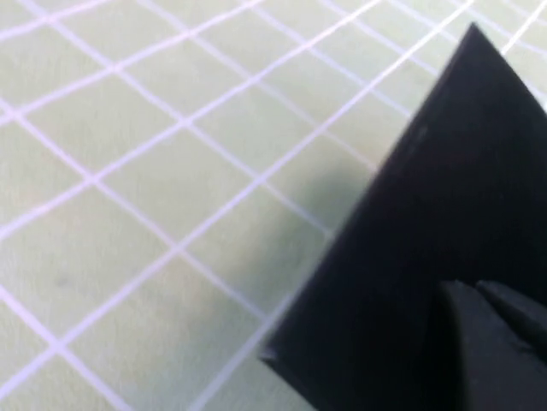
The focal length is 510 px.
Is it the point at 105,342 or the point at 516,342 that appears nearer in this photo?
the point at 516,342

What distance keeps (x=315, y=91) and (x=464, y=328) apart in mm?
176

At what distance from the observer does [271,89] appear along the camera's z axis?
0.790ft

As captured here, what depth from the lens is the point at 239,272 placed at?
0.573ft

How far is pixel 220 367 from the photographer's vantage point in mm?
152

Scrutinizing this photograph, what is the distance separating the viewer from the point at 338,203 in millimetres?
208

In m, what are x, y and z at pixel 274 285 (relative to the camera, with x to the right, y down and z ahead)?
(0.001, 0.025, 0.175)

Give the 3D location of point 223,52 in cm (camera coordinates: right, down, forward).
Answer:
(-2.2, -7.6, 24.8)

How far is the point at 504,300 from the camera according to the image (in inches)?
3.95

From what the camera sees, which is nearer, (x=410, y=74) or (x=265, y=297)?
(x=265, y=297)

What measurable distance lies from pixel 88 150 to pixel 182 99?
1.93 inches

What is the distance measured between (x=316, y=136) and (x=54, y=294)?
0.13 metres

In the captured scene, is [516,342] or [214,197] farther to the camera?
[214,197]

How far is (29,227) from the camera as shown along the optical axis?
16.5 centimetres

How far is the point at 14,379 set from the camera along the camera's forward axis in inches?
5.36

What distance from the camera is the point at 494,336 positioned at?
9.1 centimetres

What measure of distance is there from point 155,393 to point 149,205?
0.07m

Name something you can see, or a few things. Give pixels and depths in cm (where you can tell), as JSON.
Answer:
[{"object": "case", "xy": [436, 248]}, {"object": "green gridded desk", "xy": [155, 171], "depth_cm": 19.2}]
